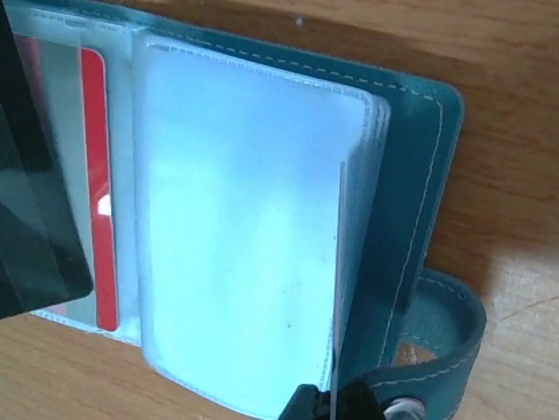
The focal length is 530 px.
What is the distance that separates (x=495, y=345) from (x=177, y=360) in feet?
0.285

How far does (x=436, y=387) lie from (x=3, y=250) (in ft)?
0.369

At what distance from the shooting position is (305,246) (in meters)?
0.116

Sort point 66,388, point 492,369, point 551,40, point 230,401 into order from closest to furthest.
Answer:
point 551,40, point 492,369, point 230,401, point 66,388

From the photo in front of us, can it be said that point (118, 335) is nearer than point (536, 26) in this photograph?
No

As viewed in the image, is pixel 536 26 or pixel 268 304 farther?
pixel 268 304

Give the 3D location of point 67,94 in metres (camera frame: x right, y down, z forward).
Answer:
(-0.051, -0.028, 0.134)

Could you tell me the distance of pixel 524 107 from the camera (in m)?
0.097

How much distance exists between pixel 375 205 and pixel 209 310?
0.054 metres

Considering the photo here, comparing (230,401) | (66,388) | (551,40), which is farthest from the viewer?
(66,388)

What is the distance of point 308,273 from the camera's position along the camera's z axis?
11.9 cm

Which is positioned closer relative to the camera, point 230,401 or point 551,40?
point 551,40

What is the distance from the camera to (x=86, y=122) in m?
0.135

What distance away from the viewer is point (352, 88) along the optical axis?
0.100 metres

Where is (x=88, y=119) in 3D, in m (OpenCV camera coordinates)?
(-0.047, -0.022, 0.134)

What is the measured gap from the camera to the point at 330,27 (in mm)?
110

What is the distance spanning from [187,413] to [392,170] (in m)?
0.121

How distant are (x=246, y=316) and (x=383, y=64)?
6.8 centimetres

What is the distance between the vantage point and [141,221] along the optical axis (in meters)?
0.137

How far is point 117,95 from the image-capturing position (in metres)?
0.130

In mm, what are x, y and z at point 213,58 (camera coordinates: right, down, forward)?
(-13, -31, 109)

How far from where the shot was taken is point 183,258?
13.4 cm
